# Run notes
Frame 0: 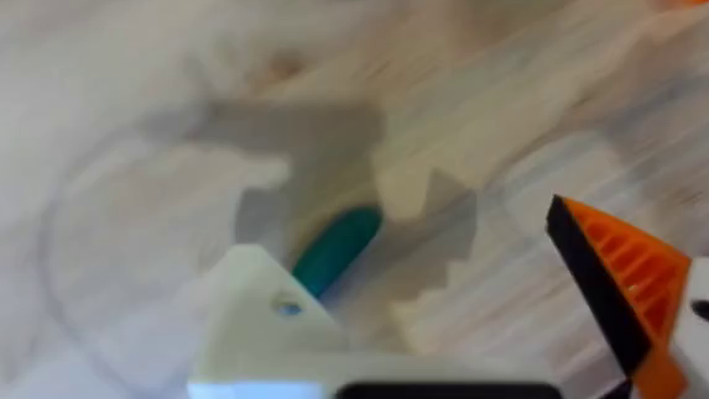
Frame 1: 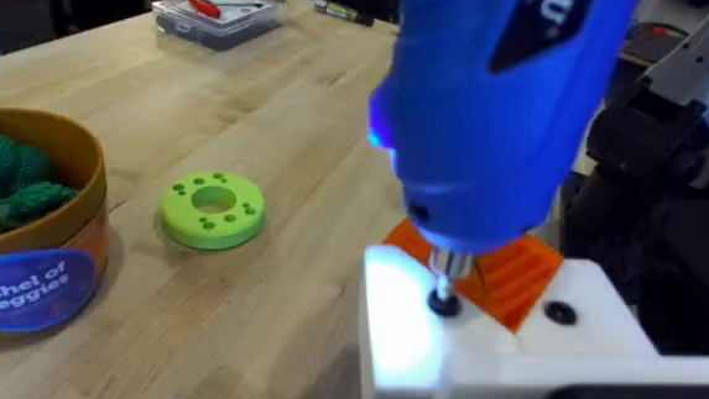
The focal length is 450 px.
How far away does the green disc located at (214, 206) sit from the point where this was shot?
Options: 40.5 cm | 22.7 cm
40.5 cm

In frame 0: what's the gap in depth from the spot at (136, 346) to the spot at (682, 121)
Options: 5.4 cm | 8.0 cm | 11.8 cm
8.0 cm

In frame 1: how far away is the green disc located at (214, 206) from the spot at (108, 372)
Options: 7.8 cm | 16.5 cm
16.5 cm

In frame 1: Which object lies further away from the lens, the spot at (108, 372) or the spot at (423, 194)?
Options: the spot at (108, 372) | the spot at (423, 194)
the spot at (108, 372)

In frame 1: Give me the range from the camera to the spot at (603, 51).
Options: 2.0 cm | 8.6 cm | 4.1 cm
8.6 cm

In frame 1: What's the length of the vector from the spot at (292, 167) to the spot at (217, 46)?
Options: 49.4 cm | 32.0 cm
32.0 cm

